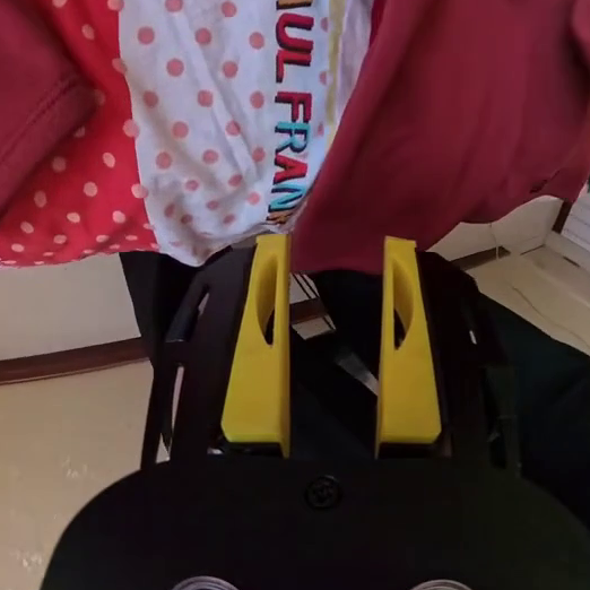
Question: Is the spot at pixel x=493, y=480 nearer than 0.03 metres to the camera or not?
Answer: nope

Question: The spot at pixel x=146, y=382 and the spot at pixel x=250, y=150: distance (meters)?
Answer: Straight line: 0.927 metres.

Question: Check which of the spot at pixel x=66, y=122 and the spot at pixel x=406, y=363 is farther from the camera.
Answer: It would be the spot at pixel x=66, y=122.

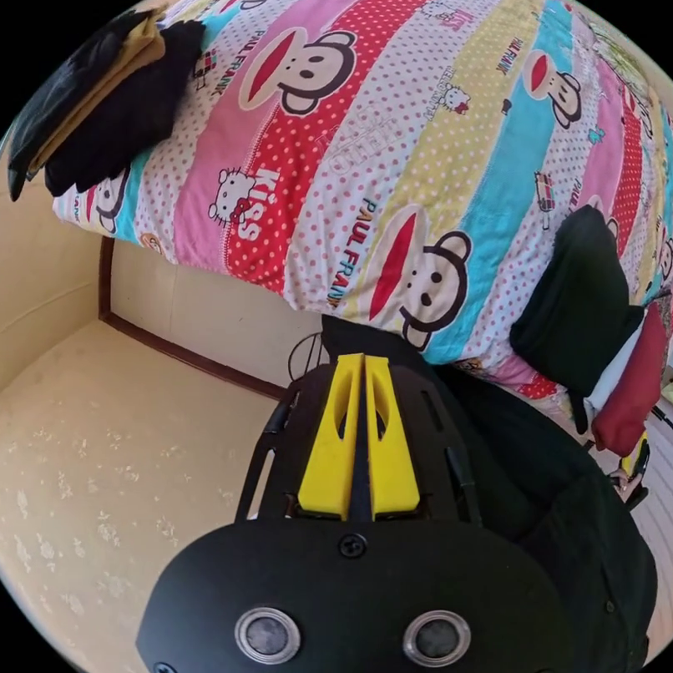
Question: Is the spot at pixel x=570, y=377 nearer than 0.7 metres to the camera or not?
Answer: yep

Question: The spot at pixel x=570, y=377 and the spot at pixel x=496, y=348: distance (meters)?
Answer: Straight line: 0.212 metres.

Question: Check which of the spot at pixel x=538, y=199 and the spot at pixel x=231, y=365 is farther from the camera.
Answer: It would be the spot at pixel x=231, y=365.

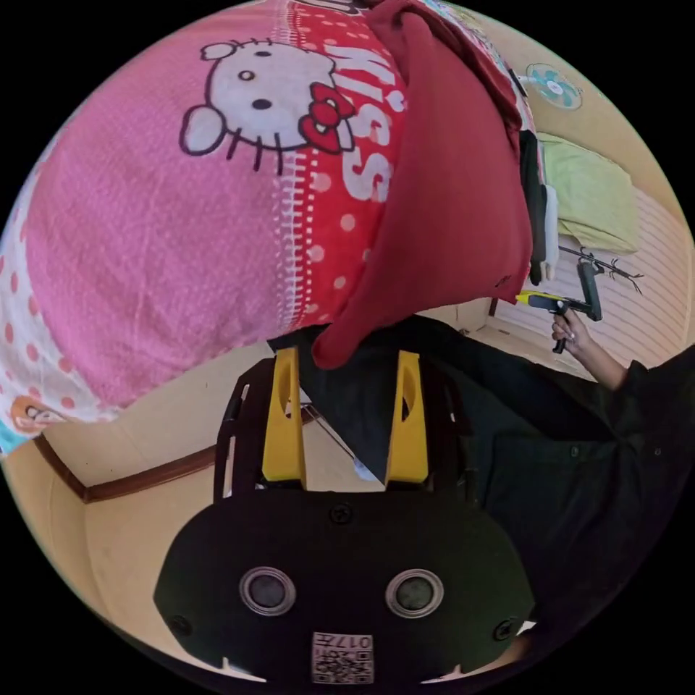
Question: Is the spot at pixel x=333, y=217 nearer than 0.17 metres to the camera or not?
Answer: yep

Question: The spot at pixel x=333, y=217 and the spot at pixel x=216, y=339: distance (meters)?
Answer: Straight line: 0.076 metres.

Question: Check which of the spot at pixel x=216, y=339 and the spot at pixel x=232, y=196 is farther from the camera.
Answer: It would be the spot at pixel x=216, y=339.

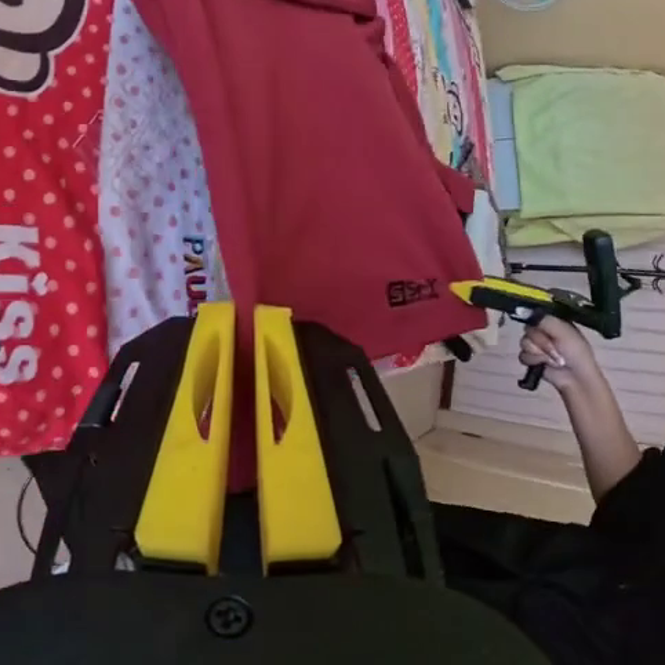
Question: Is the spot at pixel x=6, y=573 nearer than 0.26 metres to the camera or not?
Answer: nope

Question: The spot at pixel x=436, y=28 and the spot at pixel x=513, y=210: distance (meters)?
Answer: Straight line: 1.422 metres.

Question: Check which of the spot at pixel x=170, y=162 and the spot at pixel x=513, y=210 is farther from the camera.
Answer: It would be the spot at pixel x=513, y=210.

